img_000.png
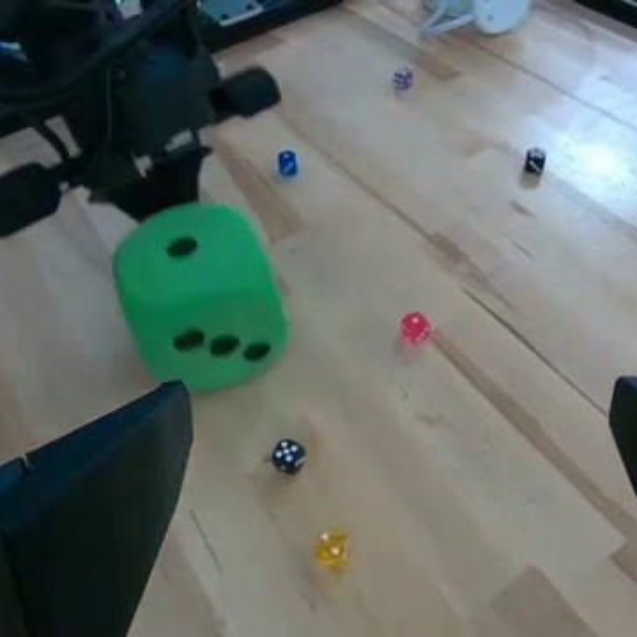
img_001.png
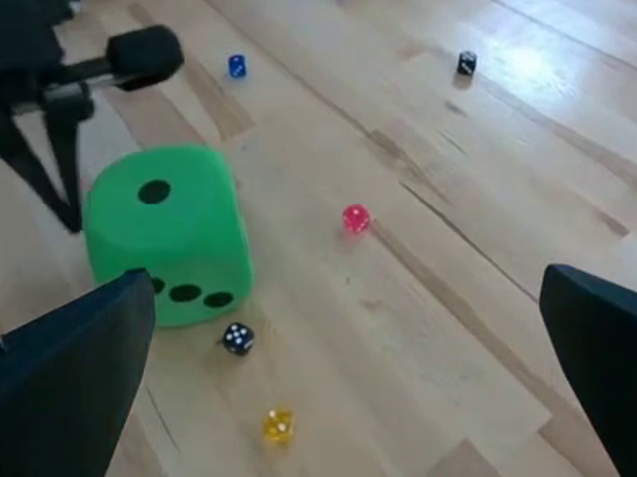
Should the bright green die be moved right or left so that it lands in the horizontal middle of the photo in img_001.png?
Right.
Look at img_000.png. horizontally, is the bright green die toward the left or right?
Left.
